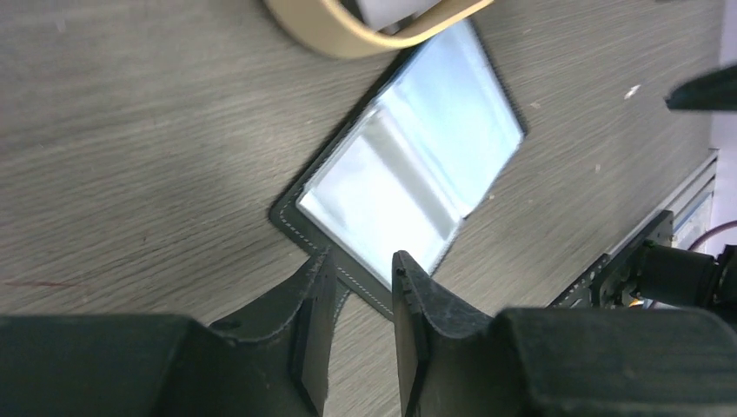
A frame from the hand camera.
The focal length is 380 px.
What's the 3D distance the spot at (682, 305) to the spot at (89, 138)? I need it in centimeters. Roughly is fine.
50cm.
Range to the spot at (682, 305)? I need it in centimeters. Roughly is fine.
38cm.
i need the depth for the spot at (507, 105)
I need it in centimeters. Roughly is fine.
23cm.
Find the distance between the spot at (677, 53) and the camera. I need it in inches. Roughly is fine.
16in.
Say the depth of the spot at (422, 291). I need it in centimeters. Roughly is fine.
10cm.
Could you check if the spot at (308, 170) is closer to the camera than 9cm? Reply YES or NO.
NO.
